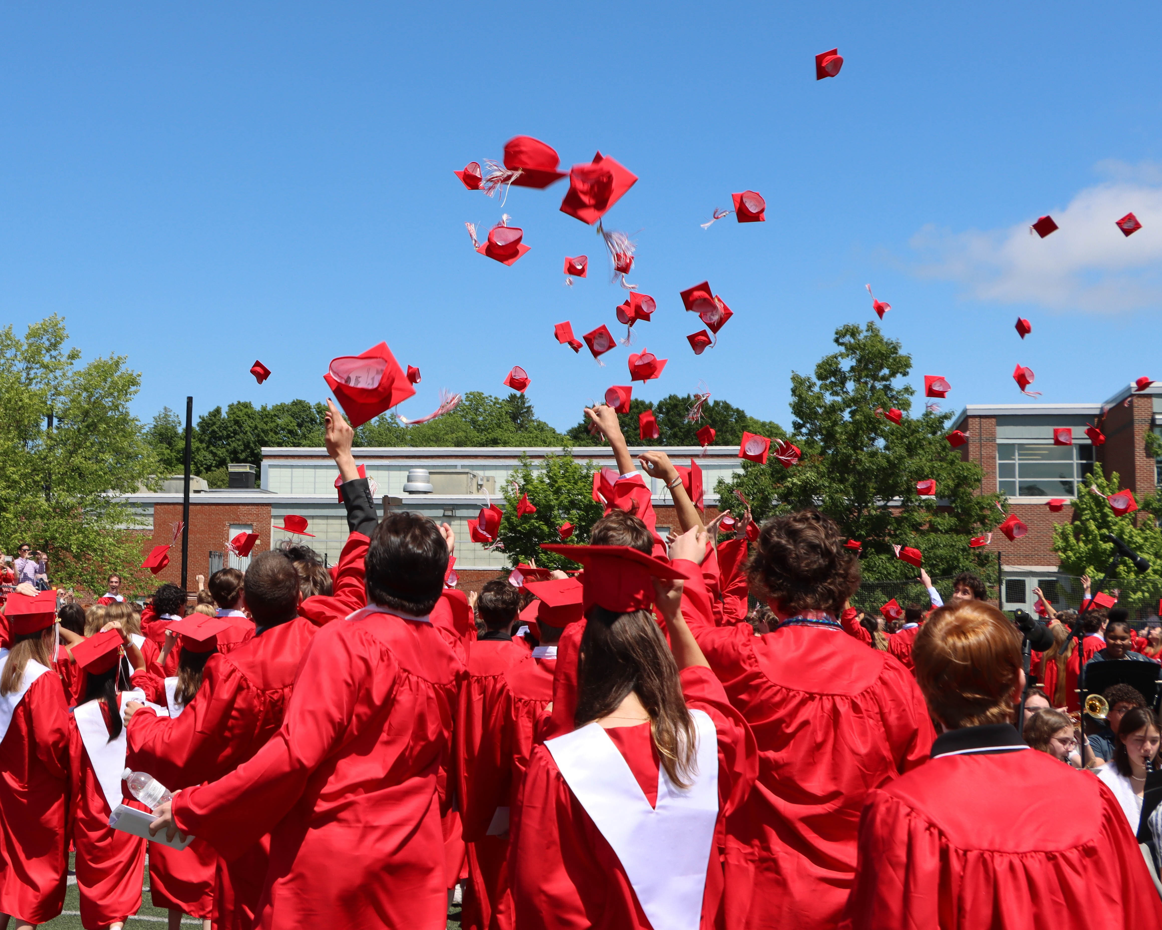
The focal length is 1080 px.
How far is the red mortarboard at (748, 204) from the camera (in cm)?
895.3
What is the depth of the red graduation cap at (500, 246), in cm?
775.0
